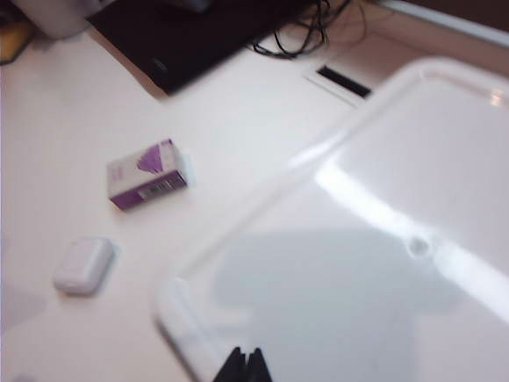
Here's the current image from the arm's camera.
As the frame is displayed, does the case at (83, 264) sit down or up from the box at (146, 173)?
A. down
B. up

A

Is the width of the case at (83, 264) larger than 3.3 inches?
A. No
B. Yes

A

